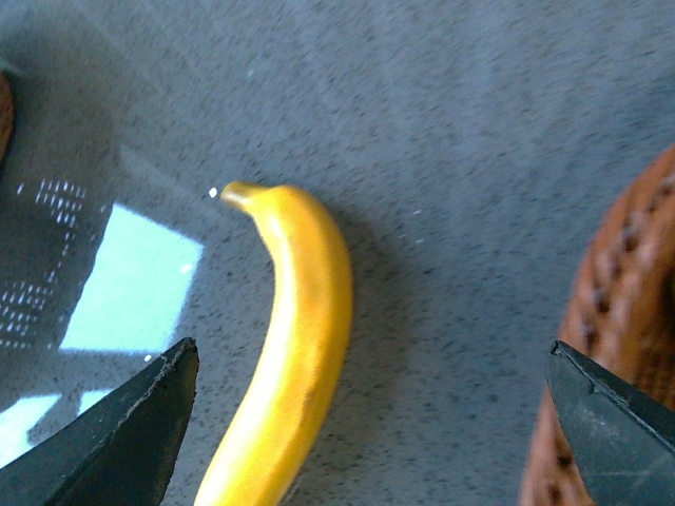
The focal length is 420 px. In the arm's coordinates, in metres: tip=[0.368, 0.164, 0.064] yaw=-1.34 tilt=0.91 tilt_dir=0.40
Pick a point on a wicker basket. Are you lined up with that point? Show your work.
Wicker basket: pixel (619, 318)
Spot straight below the gripper: (402, 386)
Error right in the image ≈ 0.076 m
Error up in the image ≈ 0.016 m
Image right, in the arm's axes = (cos(yaw), sin(yaw)) = (cos(-1.34), sin(-1.34)) = (0.229, -0.973)
Image up, in the arm's axes = (-sin(yaw), cos(yaw)) = (0.973, 0.229)
Move = error right * image right + error up * image up = 0.076 * (0.229, -0.973) + 0.016 * (0.973, 0.229) = (0.033, -0.070) m
Goal = tip + move = (0.368, 0.164) + (0.033, -0.070) = (0.401, 0.094) m
Distance to move = sqrt(0.033^2 + (-0.070)^2) = 0.077 m
Lined up (within 0.02 m)? 0.077 >= 0.02, so no
